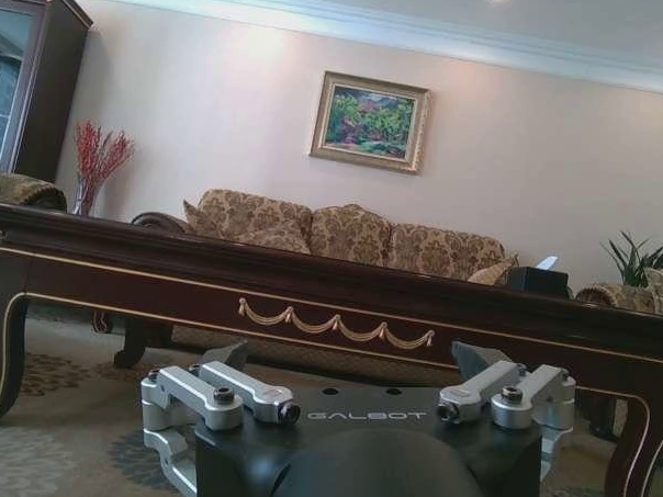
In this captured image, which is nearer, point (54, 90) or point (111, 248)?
point (111, 248)

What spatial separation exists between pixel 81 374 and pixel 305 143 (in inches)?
86.56

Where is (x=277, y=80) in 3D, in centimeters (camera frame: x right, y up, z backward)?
(-40.6, 125.4, -321.1)

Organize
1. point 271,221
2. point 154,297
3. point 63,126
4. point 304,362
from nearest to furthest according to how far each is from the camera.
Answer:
point 154,297 < point 304,362 < point 271,221 < point 63,126

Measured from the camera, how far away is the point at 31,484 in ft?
2.553

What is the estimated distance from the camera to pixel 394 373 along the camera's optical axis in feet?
6.884

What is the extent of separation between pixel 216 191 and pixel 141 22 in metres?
1.548

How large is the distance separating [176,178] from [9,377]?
234.1 cm

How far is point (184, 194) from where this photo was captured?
313.1 centimetres

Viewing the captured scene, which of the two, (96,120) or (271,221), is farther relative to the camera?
(96,120)

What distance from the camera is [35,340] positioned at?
181.5cm

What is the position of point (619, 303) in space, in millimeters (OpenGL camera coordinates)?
(1235, -236, -1827)

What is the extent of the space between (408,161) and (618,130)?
1.613m

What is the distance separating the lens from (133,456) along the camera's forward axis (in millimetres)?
946

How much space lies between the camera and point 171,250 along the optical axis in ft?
3.225

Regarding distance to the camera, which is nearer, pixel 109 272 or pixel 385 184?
pixel 109 272

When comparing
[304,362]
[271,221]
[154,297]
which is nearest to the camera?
[154,297]

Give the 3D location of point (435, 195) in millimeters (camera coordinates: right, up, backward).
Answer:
(759, 385, -3154)

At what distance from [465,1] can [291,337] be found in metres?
2.939

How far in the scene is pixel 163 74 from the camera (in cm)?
320.4

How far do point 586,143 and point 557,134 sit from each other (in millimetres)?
231

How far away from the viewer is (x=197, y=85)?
10.500ft

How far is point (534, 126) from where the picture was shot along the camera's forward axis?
126.30 inches
